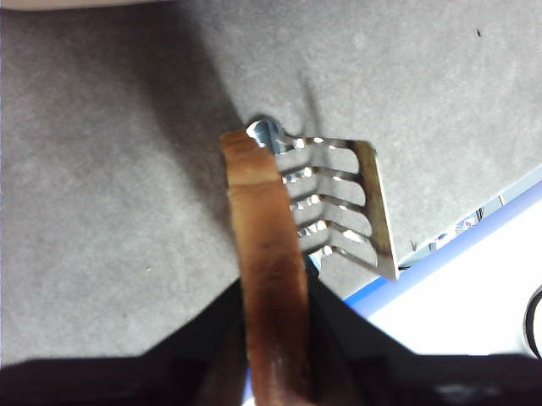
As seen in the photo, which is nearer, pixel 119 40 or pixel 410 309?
pixel 119 40

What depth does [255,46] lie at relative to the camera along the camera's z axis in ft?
0.727

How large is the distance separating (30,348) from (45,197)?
8.3 cm

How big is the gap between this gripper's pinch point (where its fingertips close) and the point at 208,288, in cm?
11.8

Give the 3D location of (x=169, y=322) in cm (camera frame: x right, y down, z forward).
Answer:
(-6.5, 7.3, 23.5)

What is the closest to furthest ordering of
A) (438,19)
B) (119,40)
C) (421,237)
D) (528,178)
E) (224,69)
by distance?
1. (119,40)
2. (224,69)
3. (438,19)
4. (421,237)
5. (528,178)

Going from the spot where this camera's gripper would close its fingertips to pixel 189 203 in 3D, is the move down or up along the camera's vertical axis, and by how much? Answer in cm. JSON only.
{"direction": "up", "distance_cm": 2.7}

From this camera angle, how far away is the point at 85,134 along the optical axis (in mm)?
197

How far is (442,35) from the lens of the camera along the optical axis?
0.882 ft

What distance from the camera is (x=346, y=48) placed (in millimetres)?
244

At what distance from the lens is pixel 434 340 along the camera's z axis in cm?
33.0

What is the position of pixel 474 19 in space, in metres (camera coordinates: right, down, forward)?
(0.141, -0.133, 0.277)

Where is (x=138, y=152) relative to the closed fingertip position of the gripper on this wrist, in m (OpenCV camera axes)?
(-0.075, -0.054, 0.076)

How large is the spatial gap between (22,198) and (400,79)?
0.237m

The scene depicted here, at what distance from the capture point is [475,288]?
337 millimetres

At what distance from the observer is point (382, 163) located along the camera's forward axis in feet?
0.890

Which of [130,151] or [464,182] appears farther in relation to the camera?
[464,182]

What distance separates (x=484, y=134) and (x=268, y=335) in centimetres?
28.1

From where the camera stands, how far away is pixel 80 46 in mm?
189

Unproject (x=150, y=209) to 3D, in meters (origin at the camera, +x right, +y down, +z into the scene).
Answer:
(-0.071, 0.003, 0.217)

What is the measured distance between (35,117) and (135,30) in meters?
0.065

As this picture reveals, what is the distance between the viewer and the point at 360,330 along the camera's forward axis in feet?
0.290

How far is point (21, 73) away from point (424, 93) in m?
0.243

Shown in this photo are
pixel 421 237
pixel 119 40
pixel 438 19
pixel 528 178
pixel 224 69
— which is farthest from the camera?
pixel 528 178

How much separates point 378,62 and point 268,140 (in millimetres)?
92

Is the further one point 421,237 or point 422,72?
point 421,237

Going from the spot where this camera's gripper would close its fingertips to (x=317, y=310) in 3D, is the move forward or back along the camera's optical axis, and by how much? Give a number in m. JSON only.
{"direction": "back", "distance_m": 0.035}
